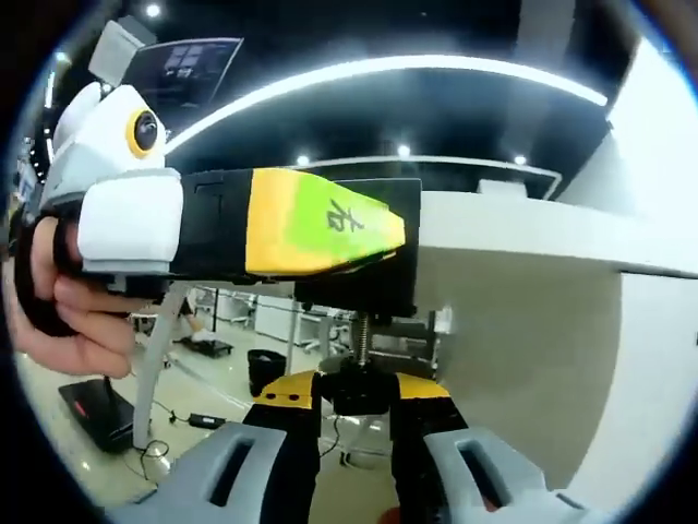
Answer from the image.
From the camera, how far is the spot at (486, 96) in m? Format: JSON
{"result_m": 1.78}

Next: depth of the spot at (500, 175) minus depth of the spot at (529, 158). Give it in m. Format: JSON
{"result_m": 0.42}

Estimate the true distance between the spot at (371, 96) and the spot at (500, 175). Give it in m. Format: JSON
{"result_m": 2.19}

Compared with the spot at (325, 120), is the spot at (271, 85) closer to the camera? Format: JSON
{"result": true}

